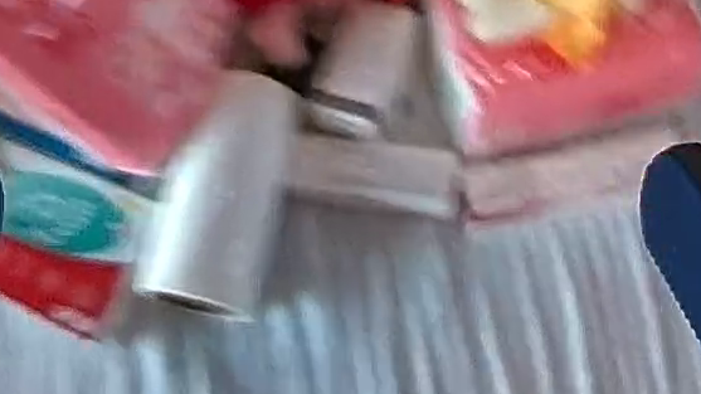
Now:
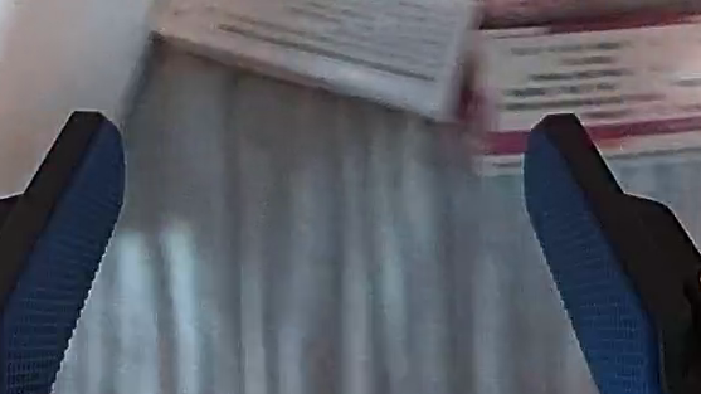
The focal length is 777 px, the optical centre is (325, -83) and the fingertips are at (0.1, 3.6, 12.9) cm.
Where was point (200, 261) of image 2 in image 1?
[320, 310]
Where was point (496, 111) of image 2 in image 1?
[477, 207]
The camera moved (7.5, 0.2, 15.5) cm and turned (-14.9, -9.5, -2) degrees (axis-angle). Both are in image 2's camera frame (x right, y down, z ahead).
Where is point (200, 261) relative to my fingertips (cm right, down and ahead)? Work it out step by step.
Same point in image 1: (320, 310)
Lens distortion: large, but it has little effect on this depth
With the camera's turn undone = (320, 310) rotated by (14.9, 9.5, 2) degrees = (436, 85)
Shift in x = 436 - 200 = 236 px
Pixels from centre = 436 - 325 = 111 px
Depth = (focal length × move right - pixels from centre × move ahead) / shift = (777 × 7.5 - 111 × 15.5) / 236 = (5827.5 - 1720.5) / 236 = 4107 / 236 = 17.4 cm
Right of the camera ≈ -3.0 cm
Down from the camera ≈ 8.3 cm
Offset = (right, down, depth) - fingertips = (-3.0, 8.3, 17.4) - (0.1, 3.6, 12.9) = (-3.1, 4.7, 4.5) cm
Between the fingers? no
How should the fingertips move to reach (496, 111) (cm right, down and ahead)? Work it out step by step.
Same point in image 1: (477, 207)
Lens distortion: too large to triangulate
Estimated depth ≈ 15.7 cm
Right of the camera ≈ 3.6 cm
Down from the camera ≈ 4.1 cm
Offset = (right, down, depth) - fingertips = (3.6, 4.1, 15.7) - (0.1, 3.6, 12.9) = (3.5, 0.5, 2.8) cm
Between the fingers? no
